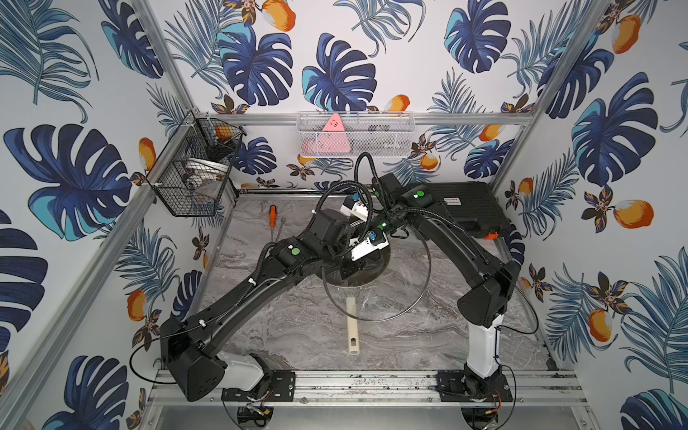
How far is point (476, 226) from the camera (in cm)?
107.6
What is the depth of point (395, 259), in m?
1.04
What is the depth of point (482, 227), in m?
1.05
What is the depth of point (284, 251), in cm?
51.1
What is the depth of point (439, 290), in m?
0.95
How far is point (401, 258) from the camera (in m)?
1.04
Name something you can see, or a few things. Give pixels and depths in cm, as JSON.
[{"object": "black tool case", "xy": [477, 203], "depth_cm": 112.1}, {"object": "orange handled screwdriver", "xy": [273, 215], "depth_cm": 115.0}]
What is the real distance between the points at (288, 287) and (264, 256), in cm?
7.3
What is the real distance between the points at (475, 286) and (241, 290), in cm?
42.7
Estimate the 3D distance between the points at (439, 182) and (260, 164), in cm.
79.1
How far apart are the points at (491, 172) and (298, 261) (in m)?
1.04
